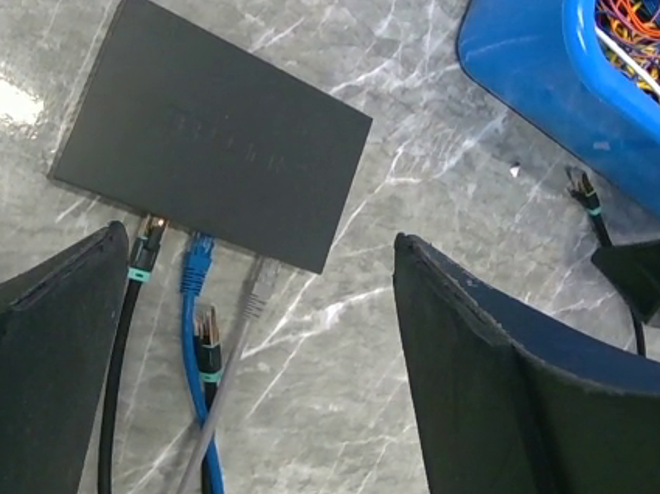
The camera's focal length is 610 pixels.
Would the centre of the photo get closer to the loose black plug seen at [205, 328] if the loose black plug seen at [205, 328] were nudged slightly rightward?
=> yes
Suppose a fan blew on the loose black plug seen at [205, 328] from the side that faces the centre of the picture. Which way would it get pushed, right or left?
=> left
